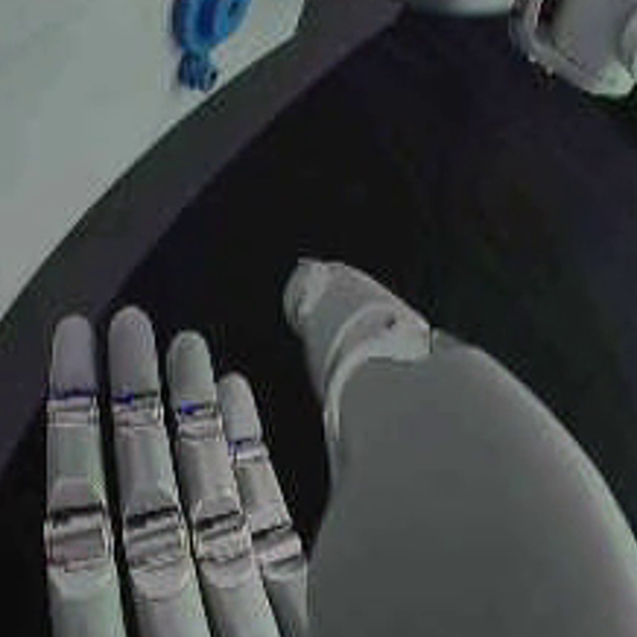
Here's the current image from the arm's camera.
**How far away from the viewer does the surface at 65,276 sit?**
around 25.2 centimetres

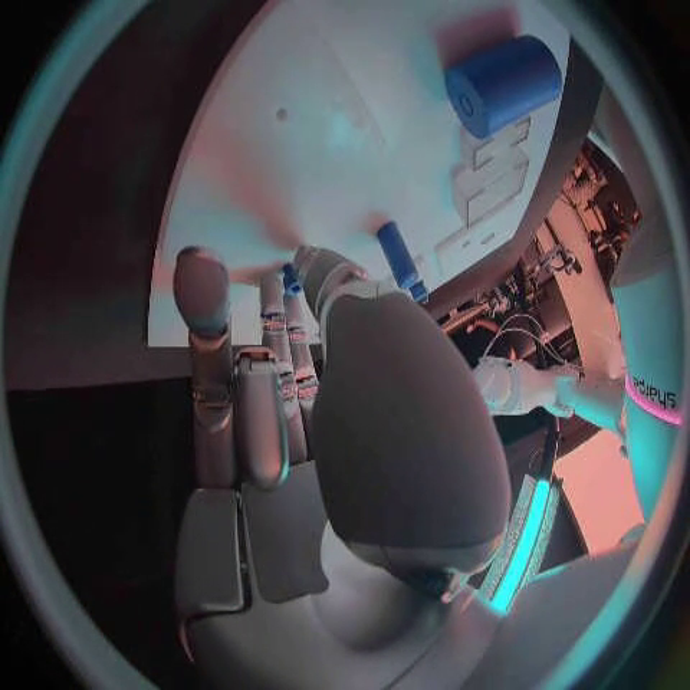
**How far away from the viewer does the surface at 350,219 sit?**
around 12.1 centimetres

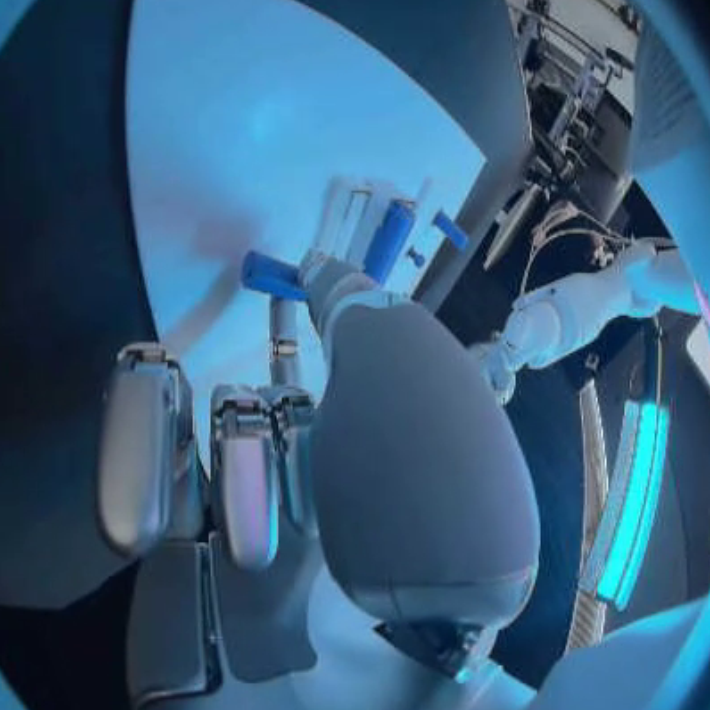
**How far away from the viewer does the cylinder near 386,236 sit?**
around 16.7 centimetres

